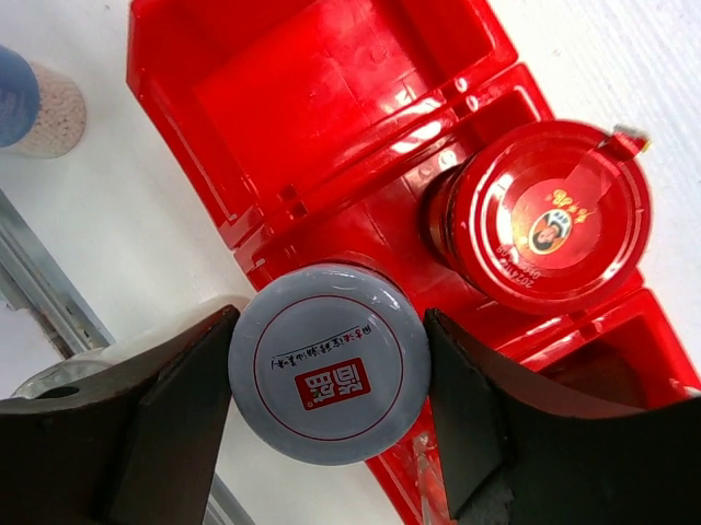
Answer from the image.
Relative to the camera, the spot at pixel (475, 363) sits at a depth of 3.7 in.
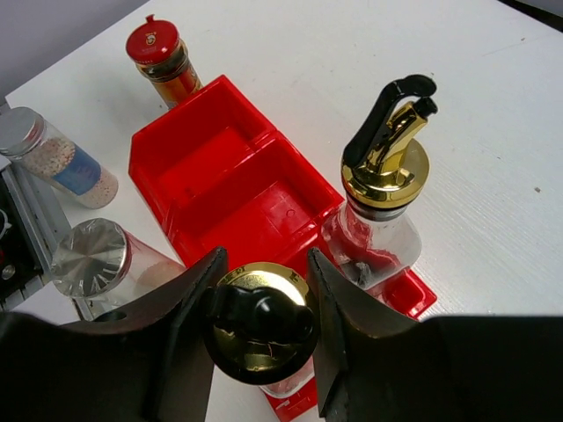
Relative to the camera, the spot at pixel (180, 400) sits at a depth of 3.2 in.
